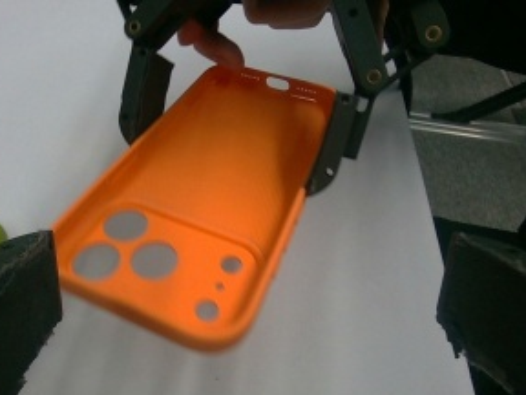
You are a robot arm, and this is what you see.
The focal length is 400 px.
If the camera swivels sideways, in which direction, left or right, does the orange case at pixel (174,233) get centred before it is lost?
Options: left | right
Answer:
left
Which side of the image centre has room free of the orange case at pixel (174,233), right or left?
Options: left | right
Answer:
right
